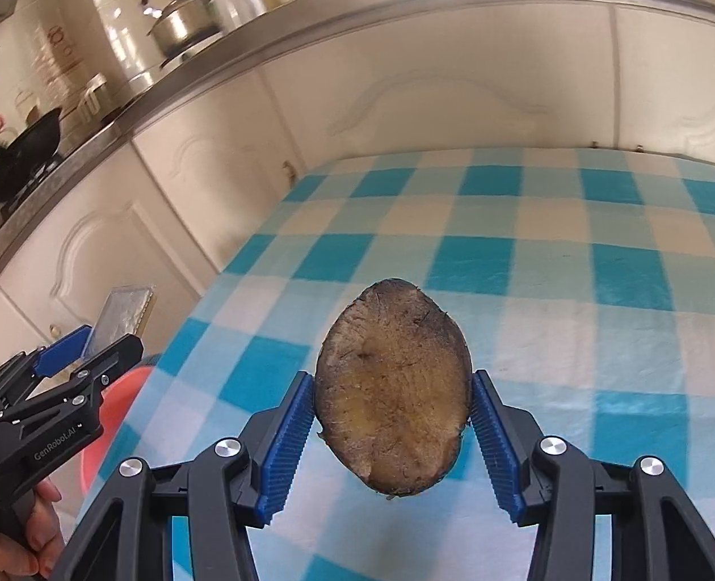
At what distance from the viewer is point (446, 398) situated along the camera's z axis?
10.7 centimetres

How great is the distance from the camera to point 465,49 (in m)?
0.269

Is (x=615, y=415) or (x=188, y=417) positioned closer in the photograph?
(x=615, y=415)

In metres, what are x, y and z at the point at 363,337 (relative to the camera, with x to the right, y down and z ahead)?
(0.002, 0.017, 0.123)

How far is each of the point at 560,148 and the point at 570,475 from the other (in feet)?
1.122

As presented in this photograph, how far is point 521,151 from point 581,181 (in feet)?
0.271

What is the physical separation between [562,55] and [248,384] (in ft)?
1.250

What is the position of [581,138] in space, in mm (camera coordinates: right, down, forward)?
(226, -159, 282)

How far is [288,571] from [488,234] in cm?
25.0

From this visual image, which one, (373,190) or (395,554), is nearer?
(395,554)

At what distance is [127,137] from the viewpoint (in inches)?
22.32

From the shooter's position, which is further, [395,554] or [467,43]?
[467,43]

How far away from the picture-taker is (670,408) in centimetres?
11.2

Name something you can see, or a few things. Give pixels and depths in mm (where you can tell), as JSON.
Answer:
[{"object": "blue checked tablecloth", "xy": [592, 279], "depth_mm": 182}, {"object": "packet", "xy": [121, 313], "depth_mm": 201}, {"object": "red bin", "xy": [110, 415], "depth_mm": 388}, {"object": "wok", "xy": [25, 154]}]

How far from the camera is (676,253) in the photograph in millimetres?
167

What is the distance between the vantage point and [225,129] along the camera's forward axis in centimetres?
47.4

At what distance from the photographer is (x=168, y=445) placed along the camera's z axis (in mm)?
202

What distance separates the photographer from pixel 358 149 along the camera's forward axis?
41.7 cm
